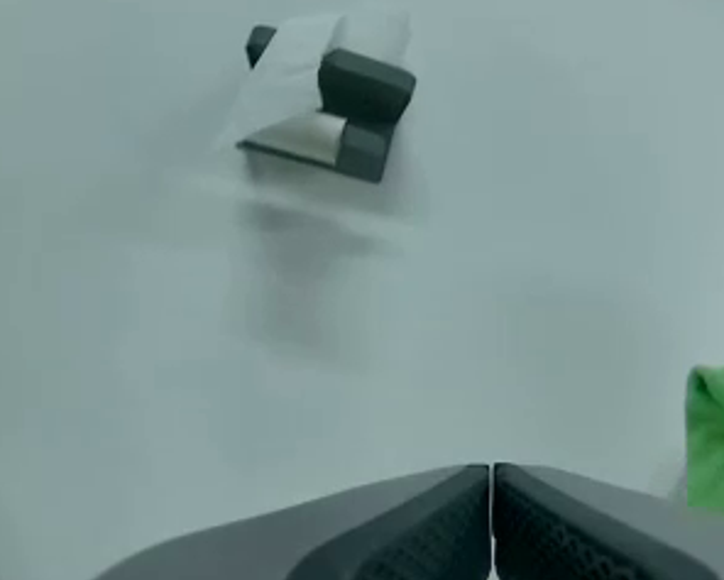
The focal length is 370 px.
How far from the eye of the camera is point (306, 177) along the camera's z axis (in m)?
0.465

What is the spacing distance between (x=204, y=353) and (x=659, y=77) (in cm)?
89.9

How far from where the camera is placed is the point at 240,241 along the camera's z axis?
46.2 centimetres

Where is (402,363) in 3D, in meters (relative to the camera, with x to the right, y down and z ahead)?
(0.050, 0.096, 0.479)

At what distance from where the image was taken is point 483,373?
1.603 ft

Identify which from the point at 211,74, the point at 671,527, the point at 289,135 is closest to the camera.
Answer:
the point at 671,527

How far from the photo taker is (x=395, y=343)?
47.8 centimetres

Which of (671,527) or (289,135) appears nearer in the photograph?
(671,527)

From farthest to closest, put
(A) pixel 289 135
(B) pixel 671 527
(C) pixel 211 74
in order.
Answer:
(C) pixel 211 74 → (A) pixel 289 135 → (B) pixel 671 527

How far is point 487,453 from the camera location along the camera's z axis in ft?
1.618

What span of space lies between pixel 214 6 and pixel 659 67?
78.3 cm

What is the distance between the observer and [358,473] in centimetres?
47.9

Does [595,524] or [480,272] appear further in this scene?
[480,272]

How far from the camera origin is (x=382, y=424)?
1.573ft

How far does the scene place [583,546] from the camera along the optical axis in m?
0.059

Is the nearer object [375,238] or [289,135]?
[289,135]

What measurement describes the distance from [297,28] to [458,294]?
369mm

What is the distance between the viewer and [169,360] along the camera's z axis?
0.459m

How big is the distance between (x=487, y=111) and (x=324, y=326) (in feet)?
1.225

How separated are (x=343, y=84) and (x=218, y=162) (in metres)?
0.181

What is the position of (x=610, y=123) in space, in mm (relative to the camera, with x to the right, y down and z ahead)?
(400, -293, 493)

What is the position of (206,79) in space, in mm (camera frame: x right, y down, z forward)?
(-212, -261, 453)

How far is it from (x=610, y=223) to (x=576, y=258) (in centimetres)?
9.5
